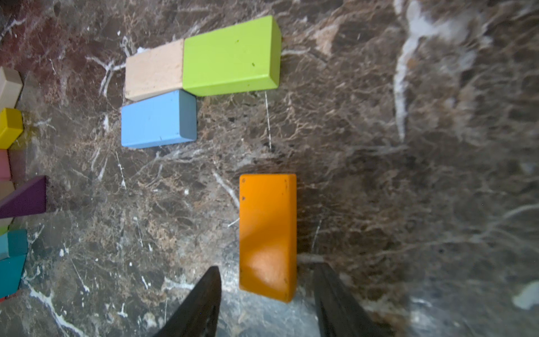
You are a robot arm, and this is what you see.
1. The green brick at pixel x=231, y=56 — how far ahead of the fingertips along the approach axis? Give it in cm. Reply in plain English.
Along the gripper's pointing direction, the green brick at pixel x=231, y=56 lies ahead of the fingertips by 5.6 cm.
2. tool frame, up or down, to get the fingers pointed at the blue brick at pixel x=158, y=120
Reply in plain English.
To aim directly at the blue brick at pixel x=158, y=120, the end effector must shift, in its own frame, up.
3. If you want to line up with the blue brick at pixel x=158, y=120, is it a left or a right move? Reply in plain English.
The blue brick at pixel x=158, y=120 lies to the gripper's left.
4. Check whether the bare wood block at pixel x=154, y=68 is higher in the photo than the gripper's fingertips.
Yes.
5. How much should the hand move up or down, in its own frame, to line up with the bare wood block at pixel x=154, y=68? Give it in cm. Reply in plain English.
For the arm to point straight at the bare wood block at pixel x=154, y=68, its up/down shift in the tool frame is 8.7 cm up.
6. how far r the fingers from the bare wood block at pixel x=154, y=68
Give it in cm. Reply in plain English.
From the end effector fingertips to the bare wood block at pixel x=154, y=68 it is 14.3 cm.
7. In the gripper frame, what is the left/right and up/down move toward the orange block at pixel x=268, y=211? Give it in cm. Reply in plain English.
Aligning the claw with the orange block at pixel x=268, y=211 in the tool frame takes 0.1 cm left and 2.8 cm up.
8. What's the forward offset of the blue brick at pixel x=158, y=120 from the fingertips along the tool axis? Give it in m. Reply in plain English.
The approach-axis offset between the TCP and the blue brick at pixel x=158, y=120 is 0.063 m.
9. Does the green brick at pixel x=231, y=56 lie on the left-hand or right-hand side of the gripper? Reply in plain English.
Compared with the jaws, the green brick at pixel x=231, y=56 is off to the left.
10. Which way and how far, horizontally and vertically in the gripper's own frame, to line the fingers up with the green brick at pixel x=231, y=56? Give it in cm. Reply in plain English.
The sideways and vertical offset from the gripper's axis to the green brick at pixel x=231, y=56 is 2.2 cm left and 9.2 cm up.
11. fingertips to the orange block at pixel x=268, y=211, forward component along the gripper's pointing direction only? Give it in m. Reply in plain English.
The axial distance from the jaws to the orange block at pixel x=268, y=211 is 0.012 m.
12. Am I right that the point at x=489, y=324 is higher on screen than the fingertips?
No.
